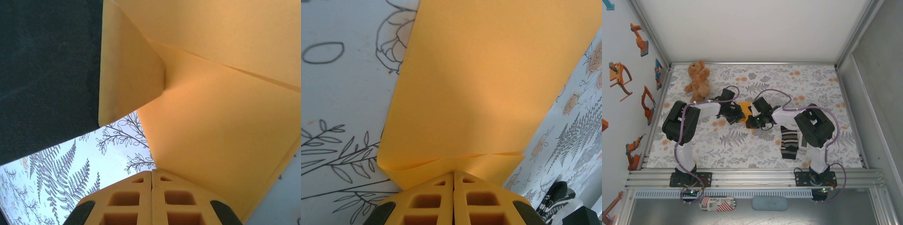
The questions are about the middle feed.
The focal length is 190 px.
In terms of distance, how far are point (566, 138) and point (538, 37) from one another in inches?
5.48

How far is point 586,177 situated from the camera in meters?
0.436

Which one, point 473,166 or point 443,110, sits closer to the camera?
point 443,110

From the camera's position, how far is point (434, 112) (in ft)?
0.217

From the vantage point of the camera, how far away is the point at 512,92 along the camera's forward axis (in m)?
0.088

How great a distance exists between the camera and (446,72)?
0.061m

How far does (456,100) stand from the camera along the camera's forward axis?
70 millimetres

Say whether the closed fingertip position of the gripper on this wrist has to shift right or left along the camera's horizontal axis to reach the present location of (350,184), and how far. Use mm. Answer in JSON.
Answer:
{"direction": "left", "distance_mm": 34}

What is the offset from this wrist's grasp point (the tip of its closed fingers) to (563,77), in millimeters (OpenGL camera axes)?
(68, 57, -20)

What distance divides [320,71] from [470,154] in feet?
0.234

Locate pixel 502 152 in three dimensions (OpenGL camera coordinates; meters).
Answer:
(0.031, -0.024, -0.111)

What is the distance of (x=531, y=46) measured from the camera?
8.1cm

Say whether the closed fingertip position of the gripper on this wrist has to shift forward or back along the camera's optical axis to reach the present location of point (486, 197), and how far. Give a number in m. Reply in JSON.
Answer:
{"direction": "back", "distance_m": 0.022}

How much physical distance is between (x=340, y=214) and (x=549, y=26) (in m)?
0.112

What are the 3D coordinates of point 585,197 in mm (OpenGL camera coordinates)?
(433, -272, -587)

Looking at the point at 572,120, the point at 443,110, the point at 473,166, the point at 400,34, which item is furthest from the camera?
the point at 572,120

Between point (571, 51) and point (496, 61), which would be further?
point (571, 51)

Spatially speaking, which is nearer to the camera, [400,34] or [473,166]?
[400,34]

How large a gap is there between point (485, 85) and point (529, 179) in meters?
0.138

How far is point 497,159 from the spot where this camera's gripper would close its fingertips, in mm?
33

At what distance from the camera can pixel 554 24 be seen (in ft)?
0.273

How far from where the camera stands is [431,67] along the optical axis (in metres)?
0.057

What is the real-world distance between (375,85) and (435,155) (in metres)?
0.040

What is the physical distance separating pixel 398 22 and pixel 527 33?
5.5 centimetres

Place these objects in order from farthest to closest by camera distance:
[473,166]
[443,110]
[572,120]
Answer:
1. [572,120]
2. [473,166]
3. [443,110]

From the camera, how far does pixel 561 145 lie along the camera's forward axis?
18.2 cm

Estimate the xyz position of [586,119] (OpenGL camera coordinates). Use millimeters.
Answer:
(144, -8, -193)
